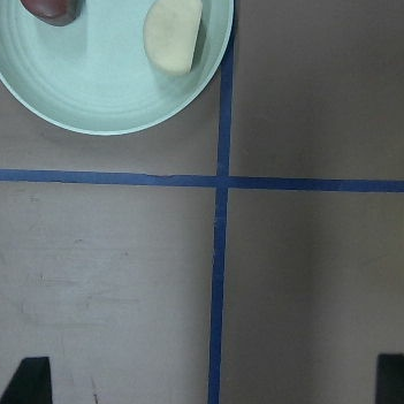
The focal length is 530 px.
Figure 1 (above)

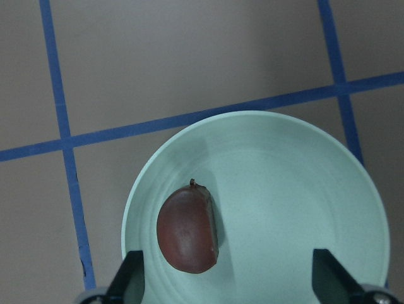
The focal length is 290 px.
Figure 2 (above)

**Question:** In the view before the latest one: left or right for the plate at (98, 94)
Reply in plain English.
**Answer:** Left, that's it.

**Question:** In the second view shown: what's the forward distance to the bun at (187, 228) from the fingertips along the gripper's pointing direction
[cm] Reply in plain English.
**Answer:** 4.7 cm ahead.

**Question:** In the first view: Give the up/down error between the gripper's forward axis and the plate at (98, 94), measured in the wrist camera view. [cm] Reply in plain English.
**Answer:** It's 9.5 cm up.

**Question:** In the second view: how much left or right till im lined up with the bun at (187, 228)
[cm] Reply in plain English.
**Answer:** Around 2.4 cm to the left.

